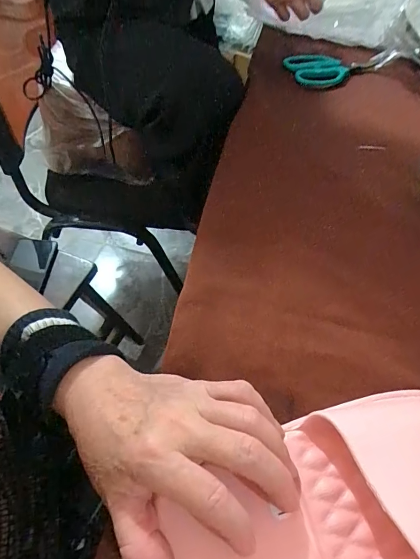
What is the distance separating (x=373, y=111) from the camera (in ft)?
1.53

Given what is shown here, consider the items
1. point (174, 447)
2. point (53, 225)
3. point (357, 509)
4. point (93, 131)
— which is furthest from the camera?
point (53, 225)

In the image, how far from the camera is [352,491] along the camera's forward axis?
0.739ft

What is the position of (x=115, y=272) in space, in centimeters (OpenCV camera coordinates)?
(-36.7, -2.6, 145.3)

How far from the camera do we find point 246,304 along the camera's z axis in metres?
0.30

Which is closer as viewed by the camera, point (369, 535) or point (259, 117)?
point (369, 535)

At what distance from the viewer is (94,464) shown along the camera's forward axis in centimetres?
21.1

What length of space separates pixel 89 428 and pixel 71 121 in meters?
0.73

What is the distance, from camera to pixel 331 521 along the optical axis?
215 mm

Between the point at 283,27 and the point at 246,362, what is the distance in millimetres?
527

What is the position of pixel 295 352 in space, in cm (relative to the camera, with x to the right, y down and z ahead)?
(6.5, 5.6, 28.6)

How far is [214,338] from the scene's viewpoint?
11.14 inches

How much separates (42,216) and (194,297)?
1.25m

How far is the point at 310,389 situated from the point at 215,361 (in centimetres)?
7.2

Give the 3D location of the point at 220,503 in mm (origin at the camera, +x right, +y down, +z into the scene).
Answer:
(5, 111, 184)

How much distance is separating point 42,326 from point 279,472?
19.4 centimetres

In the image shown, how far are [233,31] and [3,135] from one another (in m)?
1.49

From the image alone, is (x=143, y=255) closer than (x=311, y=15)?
No

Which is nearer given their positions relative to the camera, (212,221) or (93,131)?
(212,221)

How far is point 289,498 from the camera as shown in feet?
0.67

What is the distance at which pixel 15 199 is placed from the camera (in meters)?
1.42

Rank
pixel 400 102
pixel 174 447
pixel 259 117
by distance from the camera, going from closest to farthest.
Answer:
pixel 174 447 < pixel 259 117 < pixel 400 102

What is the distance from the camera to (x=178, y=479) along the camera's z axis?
0.19m
